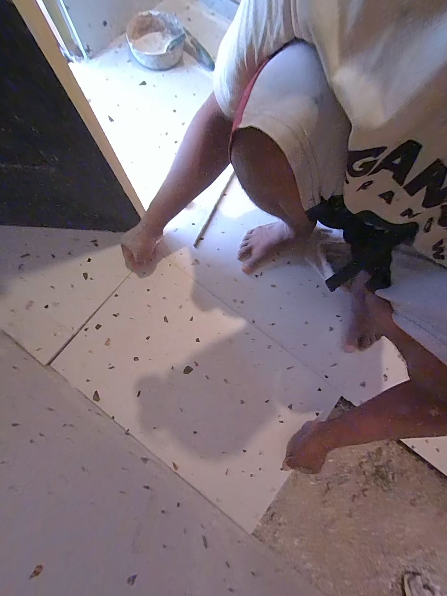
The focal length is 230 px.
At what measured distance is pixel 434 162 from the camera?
0.181 meters

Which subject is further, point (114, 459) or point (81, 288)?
point (81, 288)

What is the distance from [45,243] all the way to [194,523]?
0.720 meters

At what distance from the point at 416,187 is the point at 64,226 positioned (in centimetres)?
72.0

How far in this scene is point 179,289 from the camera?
58.1 centimetres

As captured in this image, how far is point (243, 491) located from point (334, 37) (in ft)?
2.282

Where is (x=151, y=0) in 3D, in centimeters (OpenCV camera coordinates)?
(-24.5, -101.9, 77.4)

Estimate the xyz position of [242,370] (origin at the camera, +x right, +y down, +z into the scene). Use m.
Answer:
(0.047, 0.177, 0.548)

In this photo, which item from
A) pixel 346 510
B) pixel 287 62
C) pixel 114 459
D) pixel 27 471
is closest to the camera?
pixel 287 62

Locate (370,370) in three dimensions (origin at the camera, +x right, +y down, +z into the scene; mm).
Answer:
(364, 178, 557)

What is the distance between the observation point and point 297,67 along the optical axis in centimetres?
17.4

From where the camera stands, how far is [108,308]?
0.573 metres

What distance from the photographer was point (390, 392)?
1.325 feet

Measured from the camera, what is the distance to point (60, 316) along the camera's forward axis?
21.99 inches

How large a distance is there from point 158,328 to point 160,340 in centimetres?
3.1

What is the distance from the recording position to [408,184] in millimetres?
206

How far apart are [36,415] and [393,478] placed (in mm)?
757

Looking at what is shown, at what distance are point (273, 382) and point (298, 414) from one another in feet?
0.295

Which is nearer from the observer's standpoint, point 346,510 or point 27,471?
point 27,471

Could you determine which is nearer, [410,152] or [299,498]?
[410,152]

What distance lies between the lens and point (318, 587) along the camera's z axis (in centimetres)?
47.3

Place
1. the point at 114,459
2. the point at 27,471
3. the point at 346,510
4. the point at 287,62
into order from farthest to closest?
the point at 346,510 > the point at 114,459 > the point at 27,471 > the point at 287,62

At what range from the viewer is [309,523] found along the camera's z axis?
511 millimetres
